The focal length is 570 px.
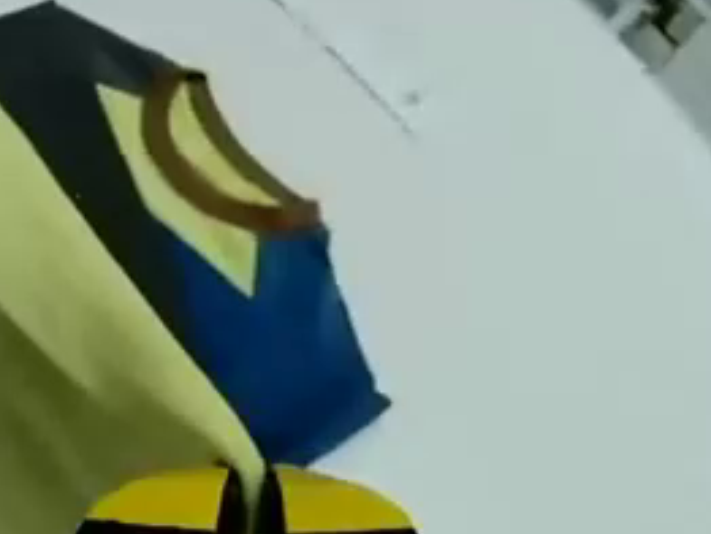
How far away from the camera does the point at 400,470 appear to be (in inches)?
11.75

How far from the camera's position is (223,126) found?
0.351m

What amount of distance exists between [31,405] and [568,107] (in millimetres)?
590

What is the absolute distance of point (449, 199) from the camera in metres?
0.422

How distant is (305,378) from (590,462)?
0.731 feet

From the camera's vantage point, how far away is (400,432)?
1.015 ft

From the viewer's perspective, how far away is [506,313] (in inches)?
15.44

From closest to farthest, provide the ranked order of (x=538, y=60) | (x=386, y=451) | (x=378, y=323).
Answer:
(x=386, y=451)
(x=378, y=323)
(x=538, y=60)

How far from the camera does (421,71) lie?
1.624 ft

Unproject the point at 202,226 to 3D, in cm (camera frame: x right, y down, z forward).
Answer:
(-8.4, -2.2, 30.8)

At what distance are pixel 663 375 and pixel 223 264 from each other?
38.9 centimetres

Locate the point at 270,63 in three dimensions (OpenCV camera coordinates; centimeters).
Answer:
(-6.1, -15.2, 40.8)

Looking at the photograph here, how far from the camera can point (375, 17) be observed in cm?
50.9

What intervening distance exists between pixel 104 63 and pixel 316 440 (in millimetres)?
263

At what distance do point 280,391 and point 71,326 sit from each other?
15.9cm

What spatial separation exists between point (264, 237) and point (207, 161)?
59 mm

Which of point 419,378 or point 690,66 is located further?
point 690,66

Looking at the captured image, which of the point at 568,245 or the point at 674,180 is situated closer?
the point at 568,245

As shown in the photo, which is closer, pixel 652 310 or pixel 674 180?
pixel 652 310

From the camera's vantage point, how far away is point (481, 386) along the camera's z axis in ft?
1.153

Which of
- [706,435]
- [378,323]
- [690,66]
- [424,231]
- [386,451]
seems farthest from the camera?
[690,66]

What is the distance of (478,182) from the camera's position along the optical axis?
44.9cm

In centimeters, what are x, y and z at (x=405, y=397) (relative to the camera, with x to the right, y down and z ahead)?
(3.0, 7.4, 32.2)
